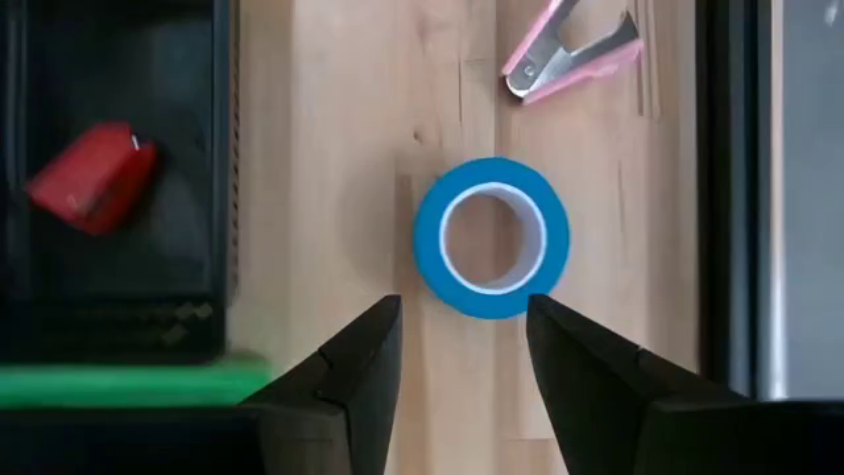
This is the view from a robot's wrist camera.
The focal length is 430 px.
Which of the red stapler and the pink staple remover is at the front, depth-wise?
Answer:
the red stapler
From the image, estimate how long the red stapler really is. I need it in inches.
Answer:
1.6 inches
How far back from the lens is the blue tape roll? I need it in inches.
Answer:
7.3 inches
